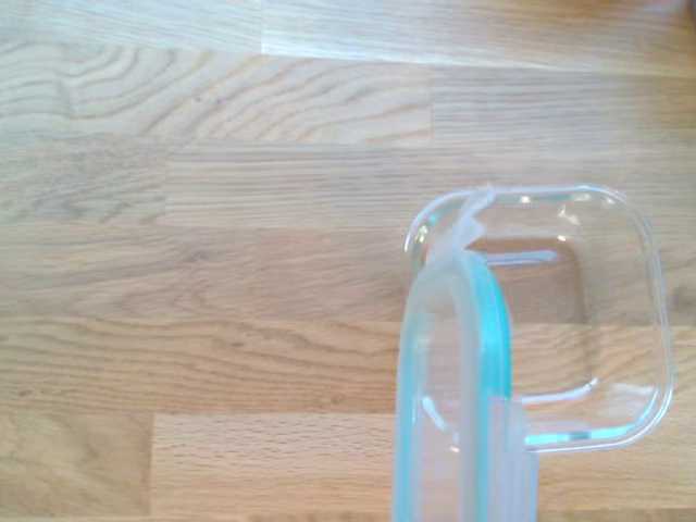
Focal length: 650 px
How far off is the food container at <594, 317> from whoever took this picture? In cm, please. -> 38.0
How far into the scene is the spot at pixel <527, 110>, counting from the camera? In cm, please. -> 39.3
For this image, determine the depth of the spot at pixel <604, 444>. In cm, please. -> 37.2
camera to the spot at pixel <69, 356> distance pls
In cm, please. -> 34.7
